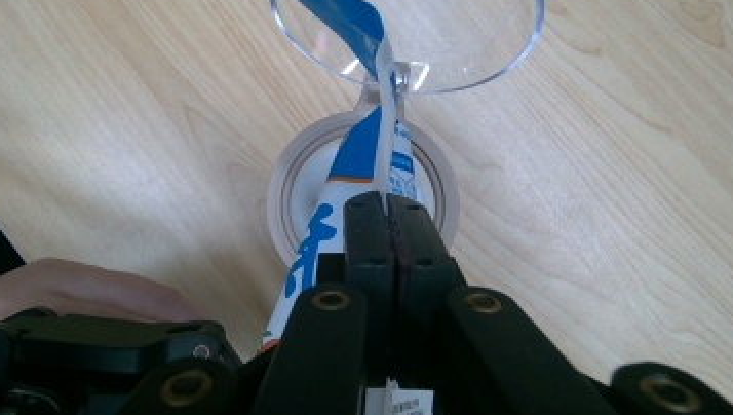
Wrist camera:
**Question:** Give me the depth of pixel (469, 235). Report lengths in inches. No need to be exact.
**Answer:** Its depth is about 11 in.

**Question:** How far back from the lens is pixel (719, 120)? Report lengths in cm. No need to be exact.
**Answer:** Pixel (719, 120) sits about 29 cm away.

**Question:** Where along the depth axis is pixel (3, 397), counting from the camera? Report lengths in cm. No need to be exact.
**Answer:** I'd say 11 cm.

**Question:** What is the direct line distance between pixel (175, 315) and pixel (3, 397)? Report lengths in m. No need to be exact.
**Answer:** Roughly 0.06 m in a straight line.

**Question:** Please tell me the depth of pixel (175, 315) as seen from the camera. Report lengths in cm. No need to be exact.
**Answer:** Estimated at 17 cm.

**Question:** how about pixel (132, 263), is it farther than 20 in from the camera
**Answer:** no

